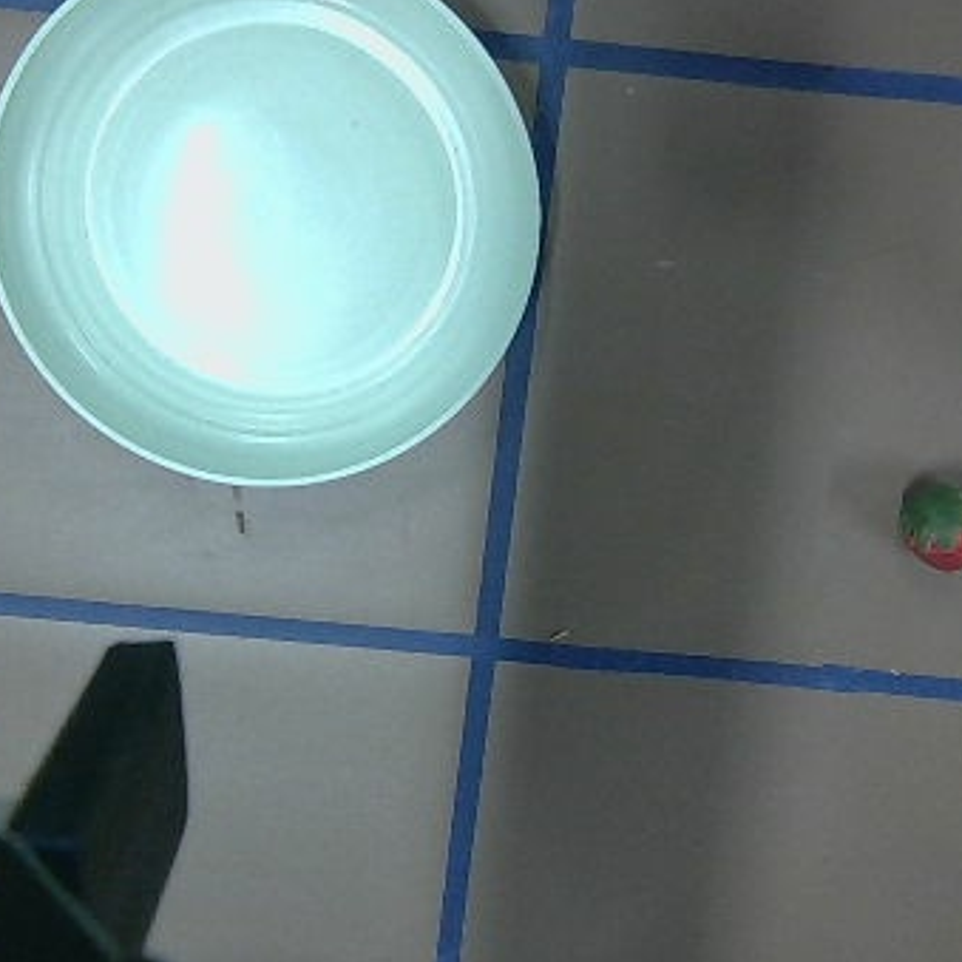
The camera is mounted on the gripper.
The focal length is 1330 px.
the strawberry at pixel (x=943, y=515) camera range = 49.2 centimetres
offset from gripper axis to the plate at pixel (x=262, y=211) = 9.9 centimetres to the left / 2.0 centimetres up
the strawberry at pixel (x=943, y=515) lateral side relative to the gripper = right
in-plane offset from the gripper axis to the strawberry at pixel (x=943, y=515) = 15.2 centimetres to the right / 9.1 centimetres down
